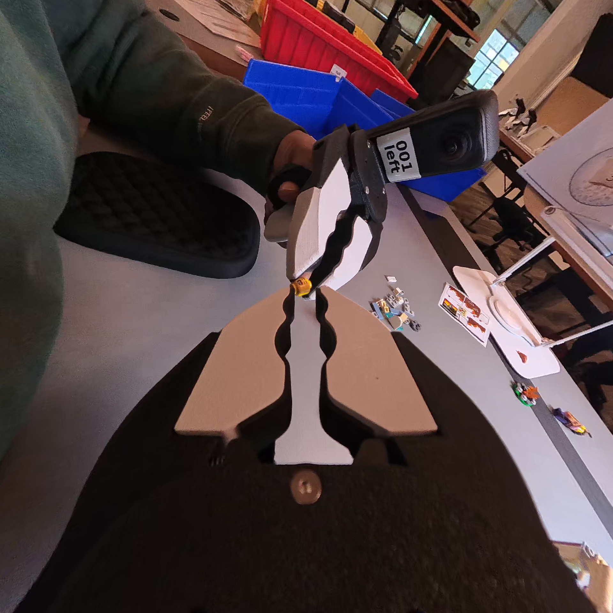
Query: Between point [173, 188] and point [87, 456], which is further from where the shot was taken?
Result: Point [173, 188]
Query: Not the pixel distance, the real one: how far is point [26, 495] from point [87, 456]?
Result: 27 mm
Query: Estimate the real-world distance between point [70, 381] and point [223, 426].
Result: 169 mm
Query: Which of these is closer to the viewer: point [26, 495] or point [387, 176]?
Result: Point [26, 495]
Query: Which of point [223, 426] and point [53, 87] is the camera farther from?
Result: Point [53, 87]
